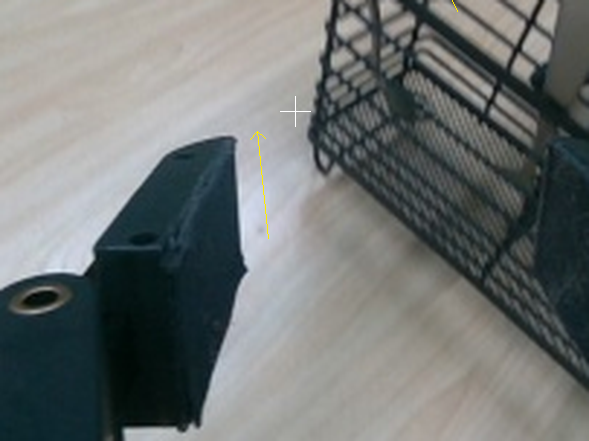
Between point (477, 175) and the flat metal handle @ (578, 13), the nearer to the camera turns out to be the flat metal handle @ (578, 13).
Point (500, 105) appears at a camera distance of 0.360 m.
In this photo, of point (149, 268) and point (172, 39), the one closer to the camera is point (149, 268).
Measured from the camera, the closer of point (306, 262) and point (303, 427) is point (303, 427).
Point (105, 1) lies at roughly 0.377 m from the camera.
